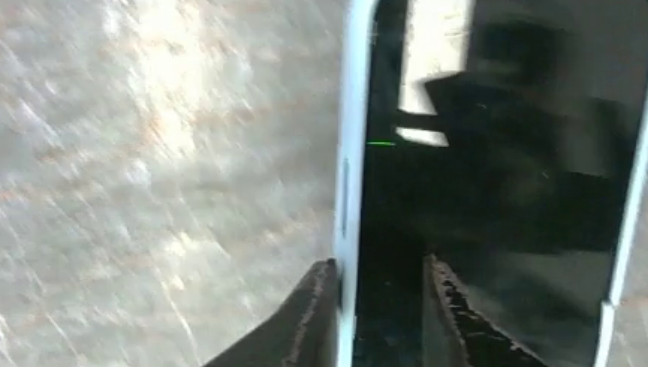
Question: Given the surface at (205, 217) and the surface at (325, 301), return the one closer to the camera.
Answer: the surface at (325, 301)

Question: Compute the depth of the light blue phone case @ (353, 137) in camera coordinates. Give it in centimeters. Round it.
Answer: ~16cm

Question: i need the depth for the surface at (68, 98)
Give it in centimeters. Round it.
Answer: ~17cm

